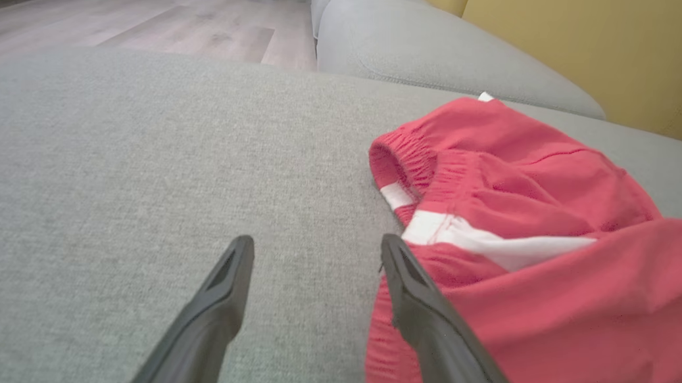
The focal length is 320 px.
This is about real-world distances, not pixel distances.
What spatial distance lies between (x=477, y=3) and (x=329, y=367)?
5.341 feet

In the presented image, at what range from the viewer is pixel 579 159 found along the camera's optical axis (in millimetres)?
199

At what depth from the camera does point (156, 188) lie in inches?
6.74

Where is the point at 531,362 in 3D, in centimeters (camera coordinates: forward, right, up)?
(12.0, 7.2, -6.5)

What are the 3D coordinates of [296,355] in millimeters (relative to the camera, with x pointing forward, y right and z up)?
(122, -17, -66)

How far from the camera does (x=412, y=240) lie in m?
0.129

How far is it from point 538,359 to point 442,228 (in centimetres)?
6.1

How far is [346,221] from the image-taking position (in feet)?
0.590

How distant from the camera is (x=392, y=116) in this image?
29.7cm

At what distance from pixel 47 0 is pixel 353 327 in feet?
9.021

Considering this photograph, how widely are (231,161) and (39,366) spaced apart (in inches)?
5.40

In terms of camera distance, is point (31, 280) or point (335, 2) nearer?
point (31, 280)

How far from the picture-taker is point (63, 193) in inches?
6.15

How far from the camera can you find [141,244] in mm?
143

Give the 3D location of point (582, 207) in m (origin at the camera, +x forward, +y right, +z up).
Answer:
(0.185, 0.134, -0.009)

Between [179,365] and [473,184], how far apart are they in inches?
5.25

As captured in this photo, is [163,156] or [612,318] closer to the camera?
[612,318]

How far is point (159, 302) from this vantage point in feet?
0.410

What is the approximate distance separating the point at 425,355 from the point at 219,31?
2174 mm

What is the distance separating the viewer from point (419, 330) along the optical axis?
78 millimetres

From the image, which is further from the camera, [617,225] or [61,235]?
[617,225]

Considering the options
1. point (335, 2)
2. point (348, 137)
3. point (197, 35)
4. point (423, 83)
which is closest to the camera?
point (348, 137)

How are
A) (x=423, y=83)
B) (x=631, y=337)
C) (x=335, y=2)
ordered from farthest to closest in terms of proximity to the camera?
1. (x=335, y=2)
2. (x=423, y=83)
3. (x=631, y=337)
